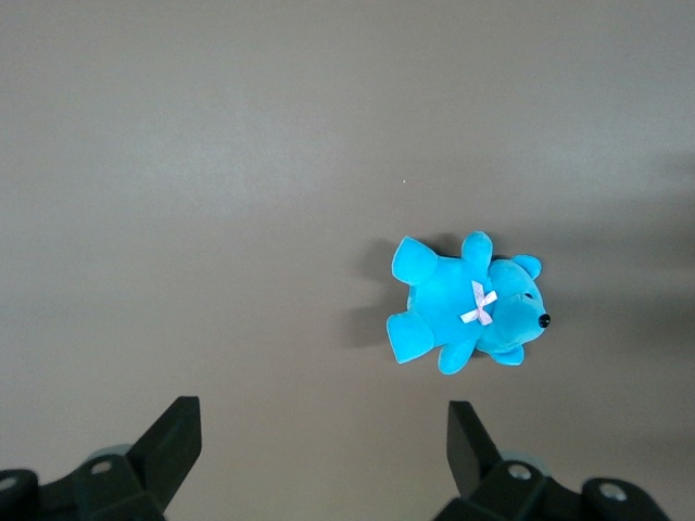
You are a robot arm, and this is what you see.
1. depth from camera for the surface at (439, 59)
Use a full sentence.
From where the picture was taken, the surface at (439, 59) is about 50.0 cm away.
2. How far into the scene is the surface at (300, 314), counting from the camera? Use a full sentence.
Looking through the camera, the surface at (300, 314) is about 56.2 cm away.
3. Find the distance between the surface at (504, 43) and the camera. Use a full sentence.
The depth of the surface at (504, 43) is 49.4 cm.
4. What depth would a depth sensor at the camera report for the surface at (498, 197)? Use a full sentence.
The range from the camera to the surface at (498, 197) is 52.3 cm.
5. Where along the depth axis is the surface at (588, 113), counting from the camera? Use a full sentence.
The photo places the surface at (588, 113) at a depth of 50.4 cm.
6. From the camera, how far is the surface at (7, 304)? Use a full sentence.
The surface at (7, 304) is at a depth of 55.9 cm.
